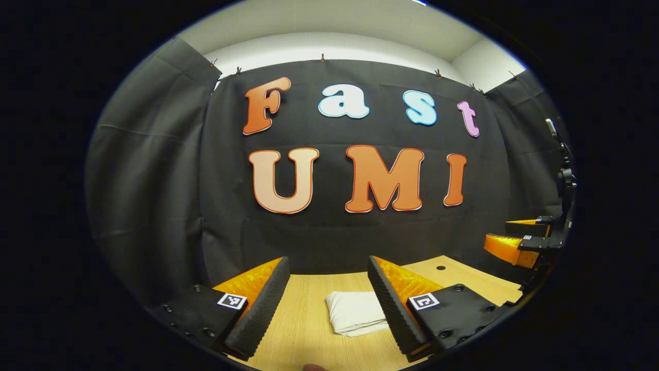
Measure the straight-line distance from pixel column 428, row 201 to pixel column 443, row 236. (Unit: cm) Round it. 27 centimeters
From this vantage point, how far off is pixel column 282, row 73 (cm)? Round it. 67 centimeters
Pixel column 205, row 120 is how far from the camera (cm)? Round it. 63 centimeters
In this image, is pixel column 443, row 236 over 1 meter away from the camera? no
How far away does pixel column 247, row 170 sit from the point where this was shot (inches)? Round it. 28 inches
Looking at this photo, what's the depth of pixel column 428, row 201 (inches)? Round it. 27 inches
